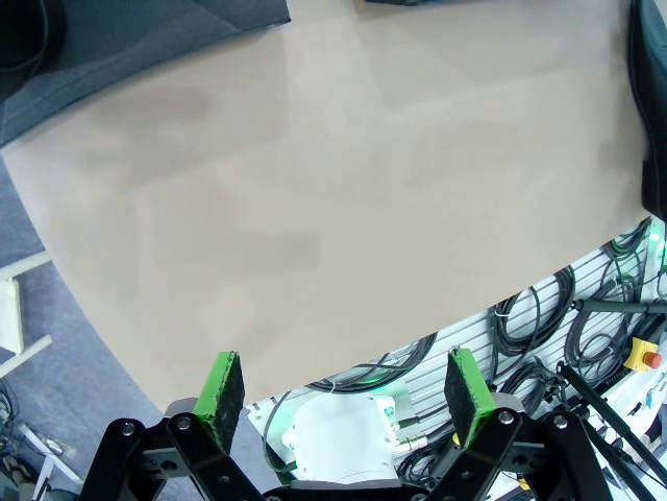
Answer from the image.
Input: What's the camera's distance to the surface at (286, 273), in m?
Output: 0.293m
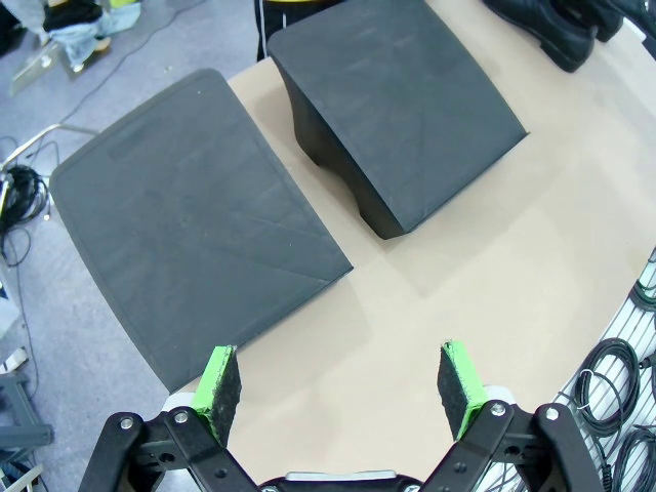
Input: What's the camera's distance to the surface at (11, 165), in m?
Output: 1.314m
